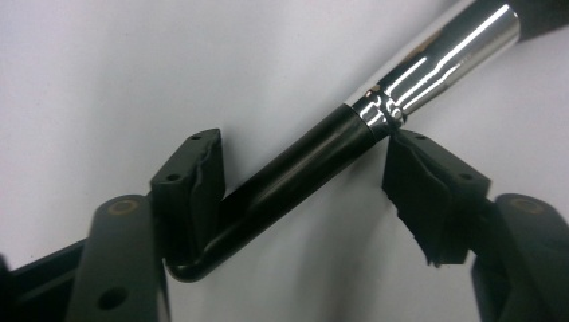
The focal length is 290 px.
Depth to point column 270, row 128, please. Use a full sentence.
The camera is separated from point column 270, row 128 by 10.6 cm.
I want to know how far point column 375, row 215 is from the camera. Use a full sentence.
In camera coordinates, point column 375, row 215 has a depth of 10.9 cm.
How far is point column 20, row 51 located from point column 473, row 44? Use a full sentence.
The direct distance between point column 20, row 51 and point column 473, row 44 works out to 15.3 cm.
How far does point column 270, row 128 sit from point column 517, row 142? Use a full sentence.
Measured point to point, point column 517, row 142 and point column 270, row 128 are 9.1 cm apart.
